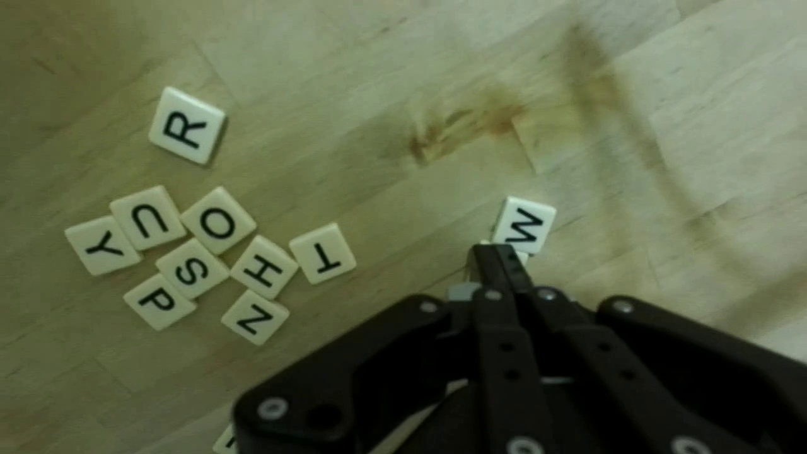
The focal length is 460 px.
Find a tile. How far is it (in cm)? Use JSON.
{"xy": [102, 246], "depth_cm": 15.9}
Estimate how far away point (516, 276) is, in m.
0.14
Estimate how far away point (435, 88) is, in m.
0.15
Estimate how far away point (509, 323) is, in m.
0.11
